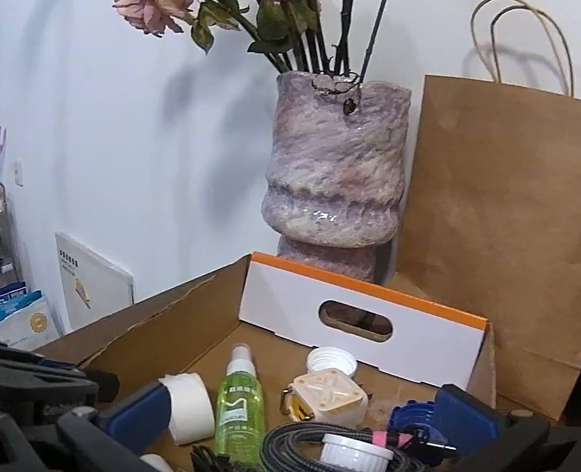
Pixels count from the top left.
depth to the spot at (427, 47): 0.37 m
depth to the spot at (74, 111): 0.84 m
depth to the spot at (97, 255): 0.90 m
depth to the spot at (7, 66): 1.15 m
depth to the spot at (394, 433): 0.22 m
